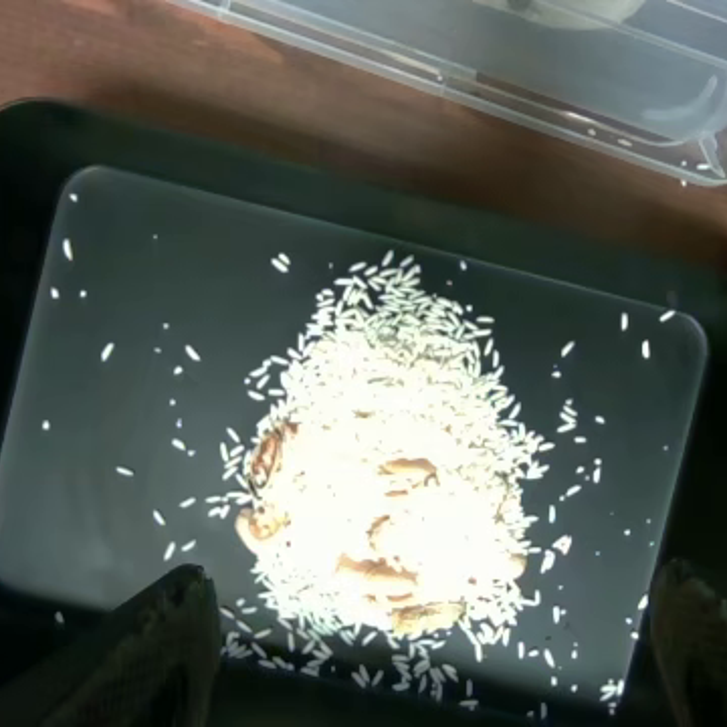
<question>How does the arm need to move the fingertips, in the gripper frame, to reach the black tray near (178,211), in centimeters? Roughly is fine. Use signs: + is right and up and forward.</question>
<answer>[-9, 2, 16]</answer>
